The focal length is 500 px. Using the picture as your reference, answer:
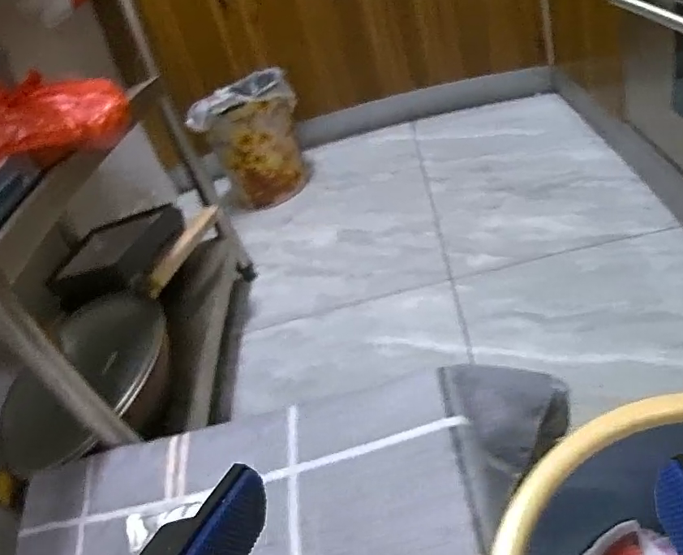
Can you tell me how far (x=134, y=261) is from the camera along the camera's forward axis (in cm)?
76.9

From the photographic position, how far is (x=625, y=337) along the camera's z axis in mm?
627

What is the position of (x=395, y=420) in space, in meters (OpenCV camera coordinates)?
(0.041, 0.113, 0.384)

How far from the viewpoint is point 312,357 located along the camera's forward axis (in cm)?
81.7

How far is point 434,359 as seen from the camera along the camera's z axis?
72.3cm

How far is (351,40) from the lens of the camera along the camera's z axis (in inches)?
50.12

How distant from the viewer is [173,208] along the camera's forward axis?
2.837 feet

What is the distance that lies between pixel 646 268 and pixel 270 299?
692mm

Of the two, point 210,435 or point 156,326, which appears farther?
point 156,326

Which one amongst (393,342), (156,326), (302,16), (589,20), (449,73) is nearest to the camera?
(156,326)

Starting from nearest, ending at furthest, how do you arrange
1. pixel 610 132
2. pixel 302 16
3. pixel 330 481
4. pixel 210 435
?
pixel 330 481 < pixel 210 435 < pixel 610 132 < pixel 302 16

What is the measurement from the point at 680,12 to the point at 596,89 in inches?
18.40

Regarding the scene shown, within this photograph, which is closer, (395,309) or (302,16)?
(395,309)

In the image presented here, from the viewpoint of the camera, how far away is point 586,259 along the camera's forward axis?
0.774m

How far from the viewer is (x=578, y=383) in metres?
0.601

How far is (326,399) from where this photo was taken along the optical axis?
42.6 centimetres

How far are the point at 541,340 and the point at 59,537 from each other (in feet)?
2.222

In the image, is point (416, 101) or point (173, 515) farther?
point (416, 101)

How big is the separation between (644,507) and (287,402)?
54.2 cm

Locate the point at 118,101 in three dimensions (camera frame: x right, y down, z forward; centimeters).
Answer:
(-30.6, -23.3, 59.2)

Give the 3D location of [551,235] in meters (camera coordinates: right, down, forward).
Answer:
(0.377, -0.081, 0.849)

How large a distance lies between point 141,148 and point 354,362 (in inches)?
40.82

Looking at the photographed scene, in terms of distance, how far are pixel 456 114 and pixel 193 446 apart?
1233 millimetres
